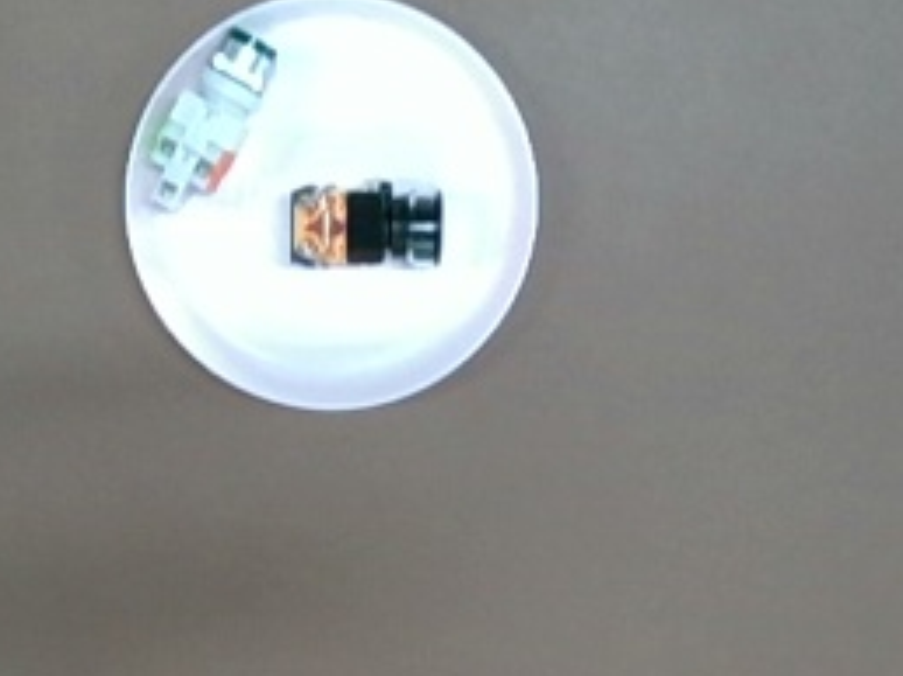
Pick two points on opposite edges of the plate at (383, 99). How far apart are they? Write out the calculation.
Physical span ≈ 18.3 cm
Opposite edges: (127, 201), (537, 201)
Span in the image = 537 - 127 = 410 px
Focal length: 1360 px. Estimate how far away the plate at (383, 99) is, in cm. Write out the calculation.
Distance from the camera = focal length * physical span / span in the image = 1360 * 18.3 / 410 = 60.7 cm
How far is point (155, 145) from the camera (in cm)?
58.3
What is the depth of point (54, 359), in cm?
63.7
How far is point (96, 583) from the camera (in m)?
0.654
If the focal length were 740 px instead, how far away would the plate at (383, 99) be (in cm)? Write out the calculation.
Distance from the camera = focal length * physical span / span in the image = 740 * 18.3 / 410 = 33.0 cm
